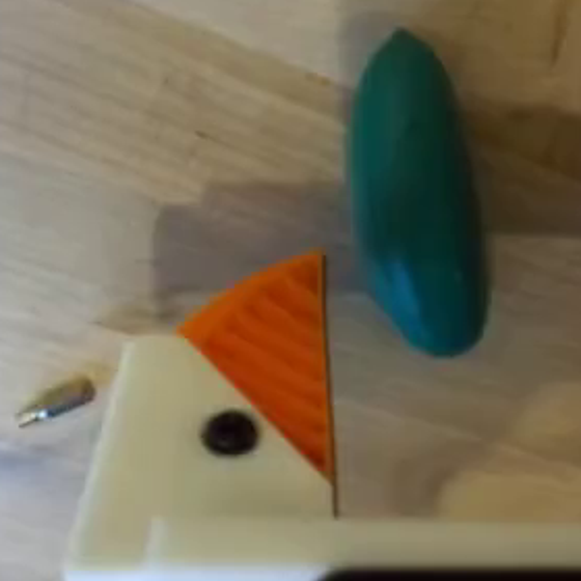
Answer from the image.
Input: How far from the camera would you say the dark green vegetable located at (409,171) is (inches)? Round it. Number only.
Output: 7
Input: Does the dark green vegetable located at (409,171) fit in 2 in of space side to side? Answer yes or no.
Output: yes
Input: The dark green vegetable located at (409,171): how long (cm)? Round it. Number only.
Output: 9
